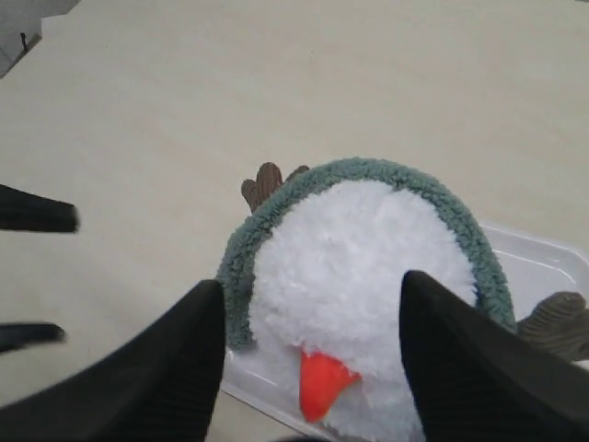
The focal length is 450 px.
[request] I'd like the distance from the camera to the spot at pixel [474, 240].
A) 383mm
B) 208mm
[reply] B
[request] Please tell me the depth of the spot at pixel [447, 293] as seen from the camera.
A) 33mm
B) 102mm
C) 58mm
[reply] B
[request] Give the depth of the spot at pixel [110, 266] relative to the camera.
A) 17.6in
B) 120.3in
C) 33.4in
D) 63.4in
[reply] A
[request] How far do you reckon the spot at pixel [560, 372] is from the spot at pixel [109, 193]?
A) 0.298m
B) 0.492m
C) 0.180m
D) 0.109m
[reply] B
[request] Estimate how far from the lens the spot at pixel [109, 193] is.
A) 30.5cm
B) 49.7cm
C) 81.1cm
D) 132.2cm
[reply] B
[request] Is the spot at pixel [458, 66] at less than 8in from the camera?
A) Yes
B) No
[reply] B
